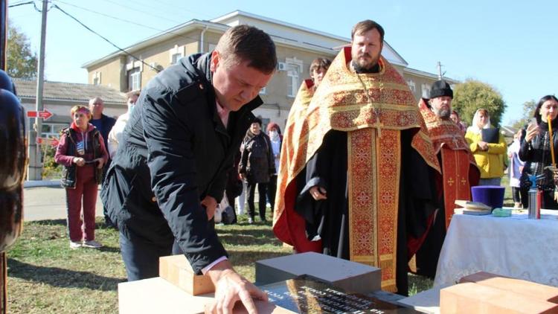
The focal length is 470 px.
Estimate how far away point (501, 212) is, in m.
3.478
